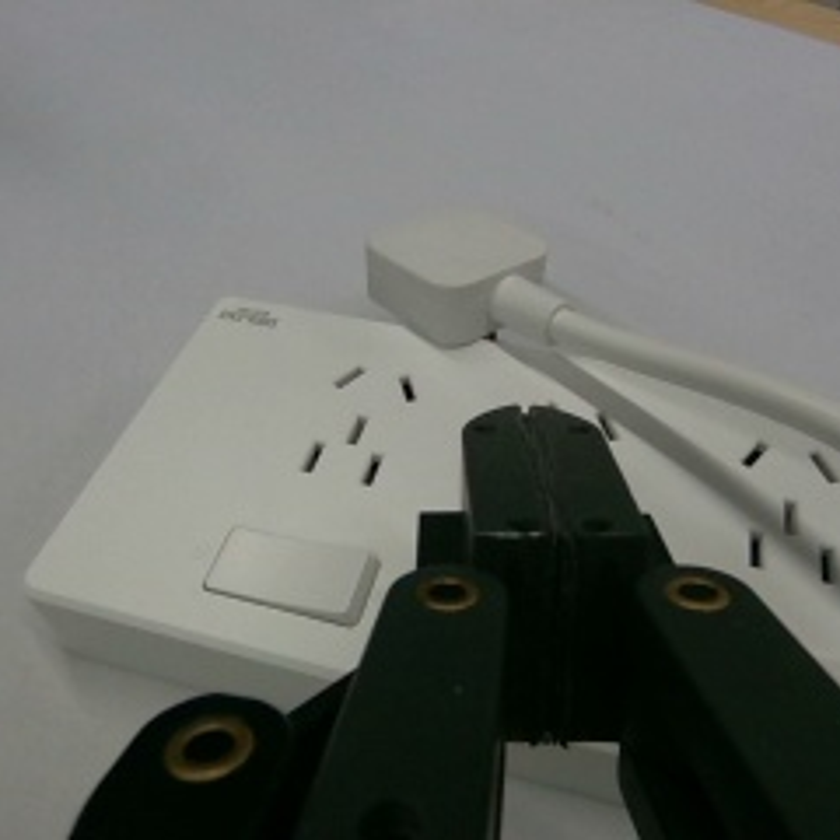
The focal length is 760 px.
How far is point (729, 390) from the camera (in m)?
0.137
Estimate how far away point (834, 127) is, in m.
0.288
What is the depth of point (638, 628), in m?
0.073
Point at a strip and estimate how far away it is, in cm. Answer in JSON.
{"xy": [246, 435], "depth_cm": 15.8}
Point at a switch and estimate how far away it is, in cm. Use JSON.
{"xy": [281, 579], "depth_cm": 13.6}
